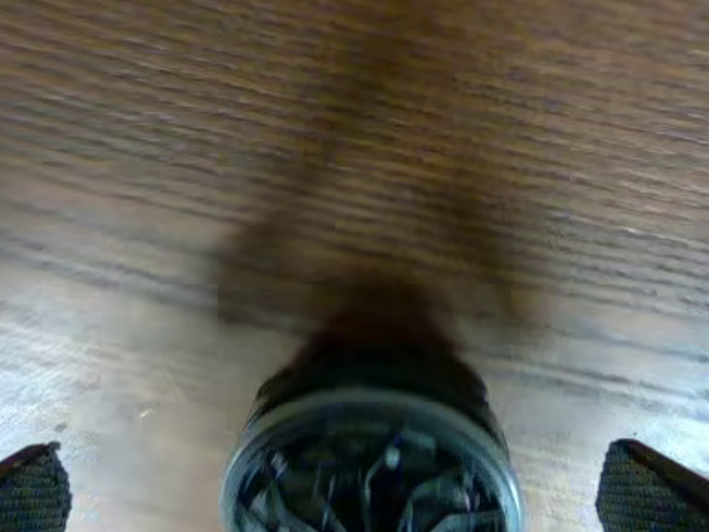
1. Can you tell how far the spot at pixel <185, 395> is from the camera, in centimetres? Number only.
12.6
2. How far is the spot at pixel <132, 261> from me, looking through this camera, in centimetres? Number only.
11.6
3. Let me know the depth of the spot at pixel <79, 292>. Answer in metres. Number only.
0.120
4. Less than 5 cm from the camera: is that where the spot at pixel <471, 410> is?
no
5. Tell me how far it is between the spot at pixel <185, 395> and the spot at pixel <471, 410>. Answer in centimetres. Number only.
6.0
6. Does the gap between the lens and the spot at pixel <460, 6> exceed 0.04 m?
yes
